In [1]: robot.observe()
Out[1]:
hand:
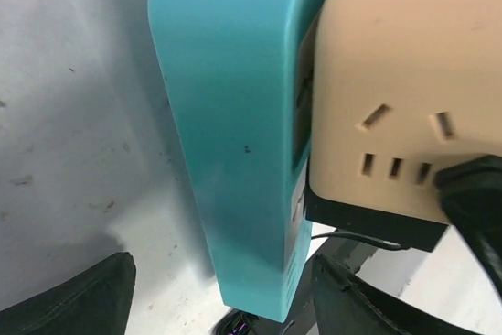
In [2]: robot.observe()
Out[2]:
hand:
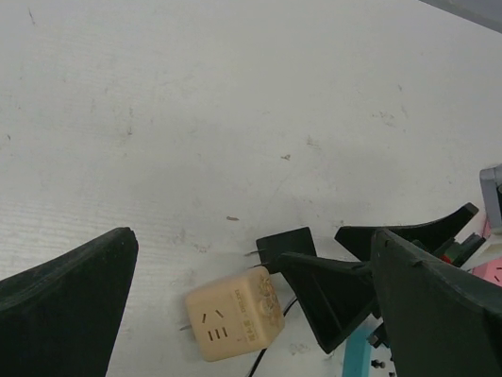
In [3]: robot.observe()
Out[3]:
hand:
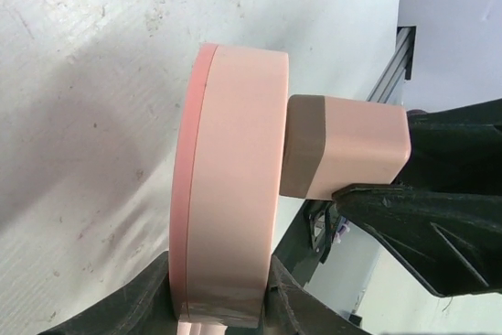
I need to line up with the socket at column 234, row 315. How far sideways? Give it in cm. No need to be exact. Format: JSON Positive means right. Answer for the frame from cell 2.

{"right_cm": -2}

